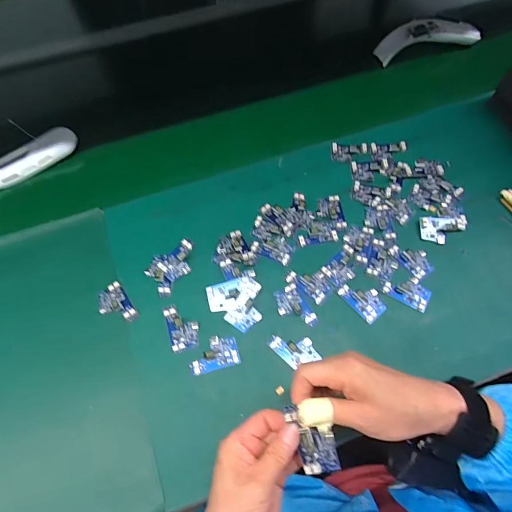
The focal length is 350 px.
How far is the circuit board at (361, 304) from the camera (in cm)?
43.2
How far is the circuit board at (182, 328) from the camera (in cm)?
42.4
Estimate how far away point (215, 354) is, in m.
0.401
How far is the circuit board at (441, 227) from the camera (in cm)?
47.1
